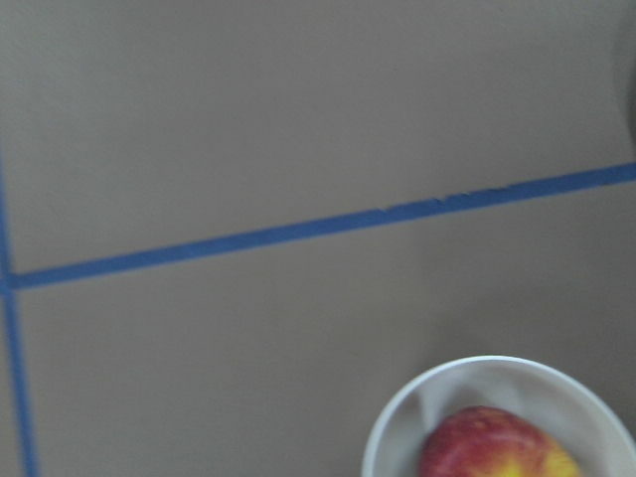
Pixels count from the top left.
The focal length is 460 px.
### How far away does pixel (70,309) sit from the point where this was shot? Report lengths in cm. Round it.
The camera is 28 cm from pixel (70,309).

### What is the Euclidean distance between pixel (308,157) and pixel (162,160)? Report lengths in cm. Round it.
Around 9 cm, point to point.

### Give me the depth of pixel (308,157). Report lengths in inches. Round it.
The depth is 11 in.

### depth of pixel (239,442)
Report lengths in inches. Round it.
Looks like 10 in.

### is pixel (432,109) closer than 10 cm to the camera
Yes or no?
no

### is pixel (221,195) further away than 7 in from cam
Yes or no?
yes

